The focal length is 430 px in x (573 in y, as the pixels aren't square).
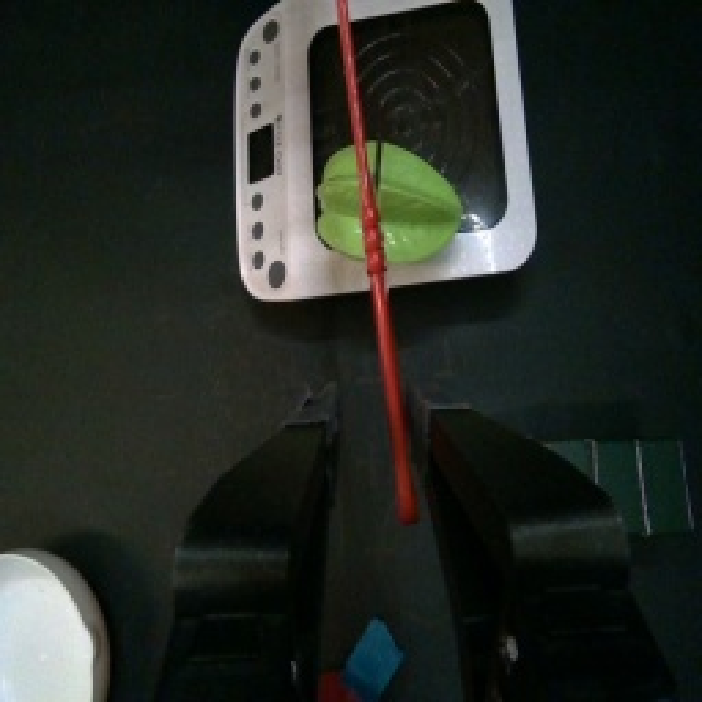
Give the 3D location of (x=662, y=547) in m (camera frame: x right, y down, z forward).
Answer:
(0.169, 0.081, 0.233)

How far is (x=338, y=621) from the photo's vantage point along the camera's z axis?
0.825ft

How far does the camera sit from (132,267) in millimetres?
296

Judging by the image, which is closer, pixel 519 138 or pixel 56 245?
pixel 519 138

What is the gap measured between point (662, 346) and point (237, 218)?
259 mm

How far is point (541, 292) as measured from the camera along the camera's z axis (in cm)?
25.9

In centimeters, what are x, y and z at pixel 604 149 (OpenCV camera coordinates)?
(15.6, -9.3, 26.6)

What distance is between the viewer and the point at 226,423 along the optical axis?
274 mm

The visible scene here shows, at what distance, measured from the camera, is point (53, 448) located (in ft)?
0.938

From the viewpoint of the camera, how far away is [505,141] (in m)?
0.242

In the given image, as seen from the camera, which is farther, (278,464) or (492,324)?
(492,324)

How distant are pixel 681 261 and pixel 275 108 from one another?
0.252 metres

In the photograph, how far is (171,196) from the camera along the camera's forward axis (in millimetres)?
300

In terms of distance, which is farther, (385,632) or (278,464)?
(385,632)

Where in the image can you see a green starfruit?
[382,207]

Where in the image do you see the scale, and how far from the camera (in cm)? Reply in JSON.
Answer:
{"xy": [429, 111], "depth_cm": 25.1}

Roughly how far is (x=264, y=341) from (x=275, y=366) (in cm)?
1.4

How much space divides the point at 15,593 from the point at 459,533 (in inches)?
11.72

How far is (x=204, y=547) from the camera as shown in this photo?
0.071 meters
